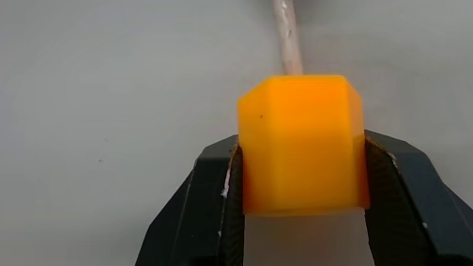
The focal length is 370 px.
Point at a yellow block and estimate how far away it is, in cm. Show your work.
Position in the image: (299, 141)
Endpoints: (297, 75), (306, 214)
Apparent span = sqrt((306 - 297)**2 + (214 - 75)**2) = 139 px
Real span ~ 3.0 cm
Distance = focal length * real span / apparent span = 370 * 3.0 / 139 = 8.0 cm
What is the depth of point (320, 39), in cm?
11.1
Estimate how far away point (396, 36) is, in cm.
11.1
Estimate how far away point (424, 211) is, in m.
0.062
